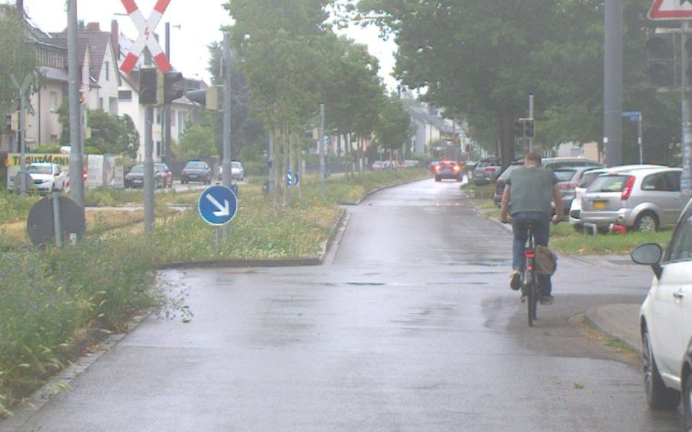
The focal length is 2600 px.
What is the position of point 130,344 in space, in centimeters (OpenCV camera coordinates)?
(-176, 104, 2124)

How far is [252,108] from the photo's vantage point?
43600 mm

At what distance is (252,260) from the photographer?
38390 mm

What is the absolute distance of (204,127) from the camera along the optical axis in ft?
128

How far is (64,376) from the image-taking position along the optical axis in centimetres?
1688

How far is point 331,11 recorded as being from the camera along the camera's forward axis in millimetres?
52340

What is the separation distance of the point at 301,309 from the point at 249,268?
39.7 inches

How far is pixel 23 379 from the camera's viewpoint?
16.2 meters

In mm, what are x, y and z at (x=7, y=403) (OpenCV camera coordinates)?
(-1833, 1009, 14062)

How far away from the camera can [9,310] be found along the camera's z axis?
16607 mm

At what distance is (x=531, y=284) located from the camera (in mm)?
25519

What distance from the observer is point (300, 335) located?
129 feet

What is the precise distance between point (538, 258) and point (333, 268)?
13.6 m

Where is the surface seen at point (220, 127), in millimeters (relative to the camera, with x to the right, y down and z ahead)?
(-1863, -1304, 38631)
